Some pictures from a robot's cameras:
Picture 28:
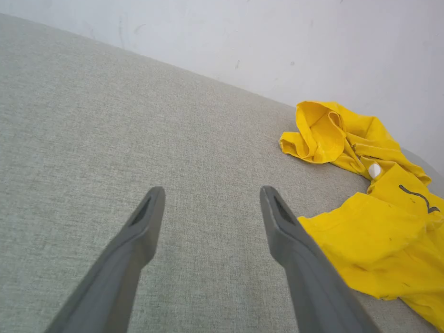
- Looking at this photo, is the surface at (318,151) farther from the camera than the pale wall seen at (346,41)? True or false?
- false
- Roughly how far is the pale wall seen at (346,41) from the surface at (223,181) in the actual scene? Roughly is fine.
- 51 centimeters
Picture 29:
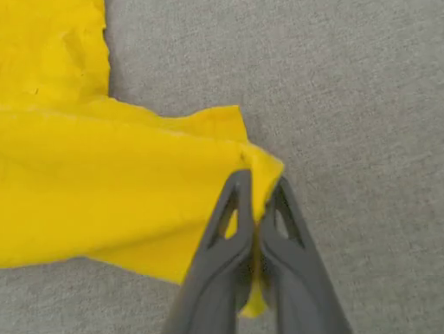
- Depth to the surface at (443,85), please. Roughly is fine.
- 17 centimeters
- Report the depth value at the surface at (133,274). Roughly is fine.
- 18 centimeters
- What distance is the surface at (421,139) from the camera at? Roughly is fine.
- 16 centimeters
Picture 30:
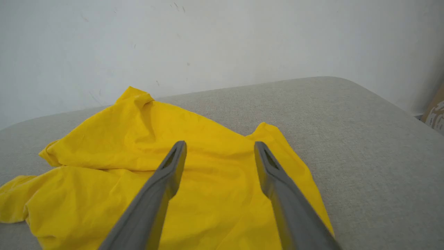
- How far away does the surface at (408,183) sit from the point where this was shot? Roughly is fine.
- 17 centimeters
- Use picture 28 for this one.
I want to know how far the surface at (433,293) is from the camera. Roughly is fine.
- 21 centimeters
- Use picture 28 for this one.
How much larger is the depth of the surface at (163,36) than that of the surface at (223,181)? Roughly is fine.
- 27 centimeters
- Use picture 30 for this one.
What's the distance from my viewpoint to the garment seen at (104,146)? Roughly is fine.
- 25 centimeters
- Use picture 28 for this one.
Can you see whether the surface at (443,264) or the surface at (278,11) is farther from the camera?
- the surface at (278,11)
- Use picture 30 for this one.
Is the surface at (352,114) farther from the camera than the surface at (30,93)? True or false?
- false
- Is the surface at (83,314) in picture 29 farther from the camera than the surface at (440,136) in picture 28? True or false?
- false
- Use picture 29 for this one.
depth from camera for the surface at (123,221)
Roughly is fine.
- 18 centimeters
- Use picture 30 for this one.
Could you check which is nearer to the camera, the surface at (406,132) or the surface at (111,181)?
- the surface at (111,181)
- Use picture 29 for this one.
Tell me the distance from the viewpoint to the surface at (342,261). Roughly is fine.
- 15 centimeters
